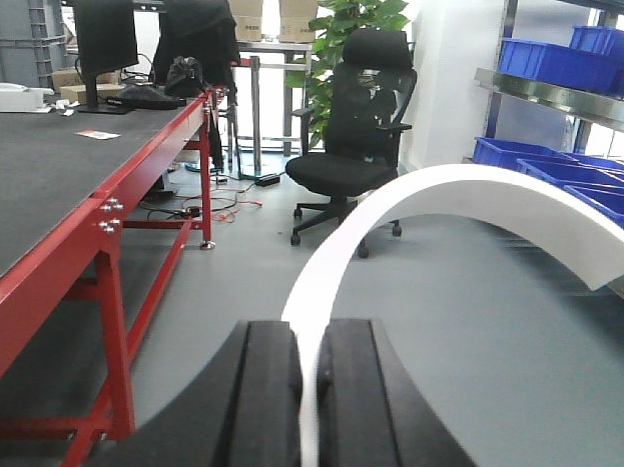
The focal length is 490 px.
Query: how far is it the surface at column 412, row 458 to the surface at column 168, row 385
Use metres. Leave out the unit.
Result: 1.730
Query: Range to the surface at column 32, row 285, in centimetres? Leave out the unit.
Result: 74.1
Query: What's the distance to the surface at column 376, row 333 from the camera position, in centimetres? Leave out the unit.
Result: 10.2
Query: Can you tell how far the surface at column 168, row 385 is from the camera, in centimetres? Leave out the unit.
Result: 166.4
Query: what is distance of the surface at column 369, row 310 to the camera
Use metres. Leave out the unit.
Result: 2.124
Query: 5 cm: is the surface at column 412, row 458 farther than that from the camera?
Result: Yep.
